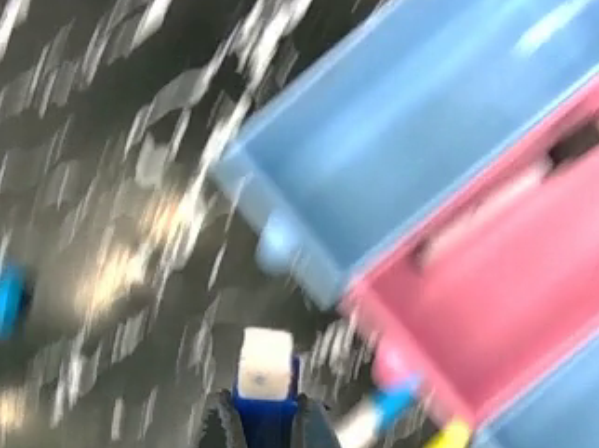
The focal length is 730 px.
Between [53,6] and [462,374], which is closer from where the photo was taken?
[462,374]

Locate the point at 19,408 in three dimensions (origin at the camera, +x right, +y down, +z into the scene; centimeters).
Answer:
(-14.8, 9.7, 37.2)

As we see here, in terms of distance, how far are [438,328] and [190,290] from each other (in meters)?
0.125

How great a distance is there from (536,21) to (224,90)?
6.03 inches

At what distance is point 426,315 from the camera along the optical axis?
0.350 metres

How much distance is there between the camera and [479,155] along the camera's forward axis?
0.356 m

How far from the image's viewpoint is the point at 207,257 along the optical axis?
369 mm

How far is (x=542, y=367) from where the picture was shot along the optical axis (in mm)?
278

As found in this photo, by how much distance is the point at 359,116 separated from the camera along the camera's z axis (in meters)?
0.363

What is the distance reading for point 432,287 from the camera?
0.352 m

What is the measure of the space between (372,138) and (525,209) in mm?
80

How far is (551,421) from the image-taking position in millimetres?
341

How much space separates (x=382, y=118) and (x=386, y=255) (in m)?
0.091

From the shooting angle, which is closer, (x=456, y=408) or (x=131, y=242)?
(x=456, y=408)

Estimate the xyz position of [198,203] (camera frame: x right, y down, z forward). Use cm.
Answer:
(-5.1, -1.0, 37.2)

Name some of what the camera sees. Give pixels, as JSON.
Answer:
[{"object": "blue band", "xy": [268, 419]}]

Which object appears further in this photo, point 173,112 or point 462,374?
point 173,112

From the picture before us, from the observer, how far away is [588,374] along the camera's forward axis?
342 mm
